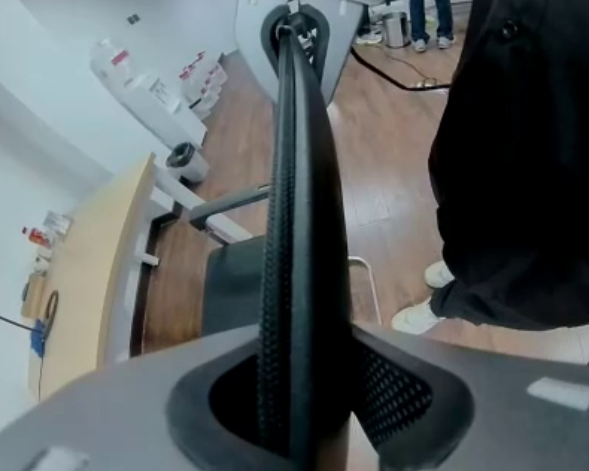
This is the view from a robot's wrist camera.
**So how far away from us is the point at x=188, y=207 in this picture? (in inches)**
37.7 inches

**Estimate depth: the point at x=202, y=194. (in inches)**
70.3 inches

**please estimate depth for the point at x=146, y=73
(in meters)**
1.477 meters

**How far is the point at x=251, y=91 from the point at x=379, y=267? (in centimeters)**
236.7 centimeters

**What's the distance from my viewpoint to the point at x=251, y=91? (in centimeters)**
224.6 centimeters

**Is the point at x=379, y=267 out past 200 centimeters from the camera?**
No

